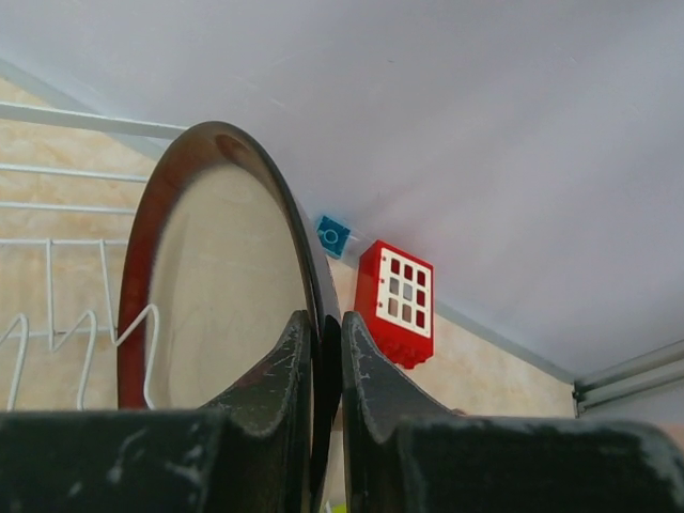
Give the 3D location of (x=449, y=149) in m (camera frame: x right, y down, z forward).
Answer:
(0.084, -0.084, 0.360)

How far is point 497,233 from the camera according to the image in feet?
1.366

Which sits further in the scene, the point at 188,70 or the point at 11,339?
the point at 188,70

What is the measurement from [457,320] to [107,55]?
0.402m

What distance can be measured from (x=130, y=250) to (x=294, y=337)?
0.613 ft

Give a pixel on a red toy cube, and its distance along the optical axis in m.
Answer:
(402, 299), 0.398 m

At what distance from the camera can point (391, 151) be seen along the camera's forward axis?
0.371 metres

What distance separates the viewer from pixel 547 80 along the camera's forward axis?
0.307 meters

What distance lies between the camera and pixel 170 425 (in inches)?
1.33

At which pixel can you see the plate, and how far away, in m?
[212,266], 0.230 m

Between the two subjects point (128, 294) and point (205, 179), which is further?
point (128, 294)

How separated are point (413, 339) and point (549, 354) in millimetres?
235

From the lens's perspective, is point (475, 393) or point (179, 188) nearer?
point (179, 188)

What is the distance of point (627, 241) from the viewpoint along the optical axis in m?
0.396

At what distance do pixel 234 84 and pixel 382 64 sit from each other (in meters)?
0.114

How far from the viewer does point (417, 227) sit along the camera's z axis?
16.83 inches

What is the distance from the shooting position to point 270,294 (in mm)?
190

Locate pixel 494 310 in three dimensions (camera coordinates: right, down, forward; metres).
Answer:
(0.164, 0.058, 0.494)

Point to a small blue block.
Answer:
(329,234)

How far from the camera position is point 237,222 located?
0.679 ft
